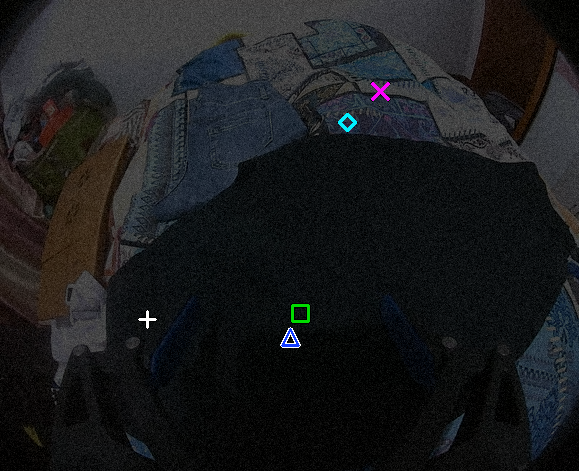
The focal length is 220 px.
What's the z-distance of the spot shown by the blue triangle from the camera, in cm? About 11.7 centimeters.
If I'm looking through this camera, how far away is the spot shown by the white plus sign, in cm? About 16.8 centimeters.
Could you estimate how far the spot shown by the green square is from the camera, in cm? About 12.2 centimeters.
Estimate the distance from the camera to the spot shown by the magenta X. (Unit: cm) About 25.6 centimeters.
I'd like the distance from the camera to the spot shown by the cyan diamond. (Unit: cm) About 22.4 centimeters.
